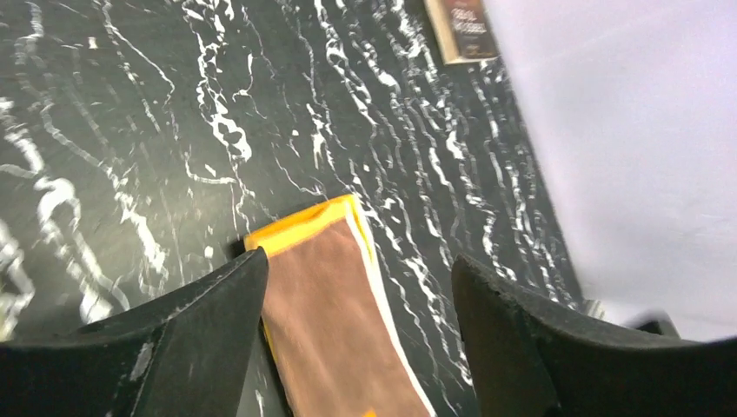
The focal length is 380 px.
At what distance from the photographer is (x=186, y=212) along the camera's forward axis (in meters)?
0.281

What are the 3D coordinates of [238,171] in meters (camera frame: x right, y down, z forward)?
(-0.102, -0.034, 0.313)

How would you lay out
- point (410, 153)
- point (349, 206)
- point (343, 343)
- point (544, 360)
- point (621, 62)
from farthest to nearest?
point (621, 62) > point (410, 153) > point (349, 206) > point (343, 343) > point (544, 360)

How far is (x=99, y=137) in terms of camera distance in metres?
0.251

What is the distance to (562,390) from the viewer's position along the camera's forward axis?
63 mm

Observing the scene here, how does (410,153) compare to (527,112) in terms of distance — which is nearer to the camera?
(410,153)

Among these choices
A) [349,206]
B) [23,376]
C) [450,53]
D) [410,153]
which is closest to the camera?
[23,376]

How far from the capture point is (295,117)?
1.172 feet

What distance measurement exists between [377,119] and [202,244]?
0.240m

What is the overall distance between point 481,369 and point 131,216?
0.811 feet

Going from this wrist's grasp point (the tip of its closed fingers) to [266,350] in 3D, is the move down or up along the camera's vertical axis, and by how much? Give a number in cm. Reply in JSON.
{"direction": "down", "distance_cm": 9.5}

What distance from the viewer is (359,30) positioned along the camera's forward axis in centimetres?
43.1

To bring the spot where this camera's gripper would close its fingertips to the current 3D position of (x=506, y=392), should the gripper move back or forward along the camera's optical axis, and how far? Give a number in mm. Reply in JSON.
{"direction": "back", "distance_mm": 61}

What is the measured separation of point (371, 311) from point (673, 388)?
1.073ft

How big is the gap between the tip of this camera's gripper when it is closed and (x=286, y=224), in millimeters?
172

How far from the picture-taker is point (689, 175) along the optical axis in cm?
59.4

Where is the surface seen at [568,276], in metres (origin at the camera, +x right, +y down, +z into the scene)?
(0.399, 0.125, 0.719)

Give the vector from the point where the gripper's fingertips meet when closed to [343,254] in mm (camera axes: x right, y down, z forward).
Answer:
(-14, 21, 197)

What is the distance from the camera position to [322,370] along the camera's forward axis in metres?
0.314

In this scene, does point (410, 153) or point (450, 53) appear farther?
point (450, 53)

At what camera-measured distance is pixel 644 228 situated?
0.667m

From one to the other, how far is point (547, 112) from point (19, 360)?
2.566ft

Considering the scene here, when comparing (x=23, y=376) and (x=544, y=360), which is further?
(x=544, y=360)

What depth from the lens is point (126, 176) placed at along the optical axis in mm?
258

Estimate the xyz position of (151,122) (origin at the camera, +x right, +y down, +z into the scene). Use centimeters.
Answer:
(-15.4, -6.6, 27.3)

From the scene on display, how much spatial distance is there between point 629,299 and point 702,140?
0.332 m

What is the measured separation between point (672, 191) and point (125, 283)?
2.537 ft
